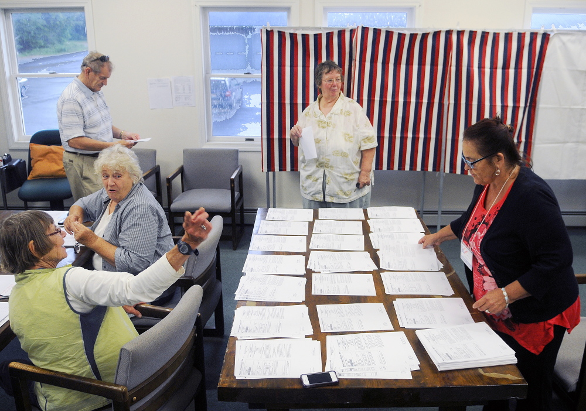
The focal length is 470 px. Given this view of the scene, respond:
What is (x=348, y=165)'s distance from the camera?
10.2 feet

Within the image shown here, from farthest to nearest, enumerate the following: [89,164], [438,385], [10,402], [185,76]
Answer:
[185,76] → [89,164] → [10,402] → [438,385]

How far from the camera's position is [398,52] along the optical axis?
13.0ft

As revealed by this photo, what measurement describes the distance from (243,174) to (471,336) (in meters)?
3.47

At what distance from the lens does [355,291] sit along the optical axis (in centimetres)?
182

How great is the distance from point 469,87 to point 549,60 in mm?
670

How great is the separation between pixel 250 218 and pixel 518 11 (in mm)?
3135

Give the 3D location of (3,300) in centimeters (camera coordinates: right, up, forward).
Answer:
(-117, -38, 191)

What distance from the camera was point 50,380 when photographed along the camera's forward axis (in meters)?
1.47

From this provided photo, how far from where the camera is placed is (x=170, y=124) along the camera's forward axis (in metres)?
4.59

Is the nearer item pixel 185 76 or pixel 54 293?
pixel 54 293

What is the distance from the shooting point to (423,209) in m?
4.67

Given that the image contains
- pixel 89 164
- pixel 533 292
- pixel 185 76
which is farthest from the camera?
pixel 185 76

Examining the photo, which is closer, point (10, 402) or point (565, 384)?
point (565, 384)

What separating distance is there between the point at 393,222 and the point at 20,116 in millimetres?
4077

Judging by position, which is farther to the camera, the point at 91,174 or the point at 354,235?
the point at 91,174

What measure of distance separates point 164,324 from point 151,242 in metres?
0.81

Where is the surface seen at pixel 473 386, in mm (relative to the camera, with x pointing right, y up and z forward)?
(501, -504, 1313)

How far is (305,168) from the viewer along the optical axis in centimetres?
321

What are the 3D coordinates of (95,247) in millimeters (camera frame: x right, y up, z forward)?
(-890, -192, 2133)

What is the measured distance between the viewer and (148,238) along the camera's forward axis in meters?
2.17

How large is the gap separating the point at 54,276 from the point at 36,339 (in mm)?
206

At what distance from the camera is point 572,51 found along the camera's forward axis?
3895mm
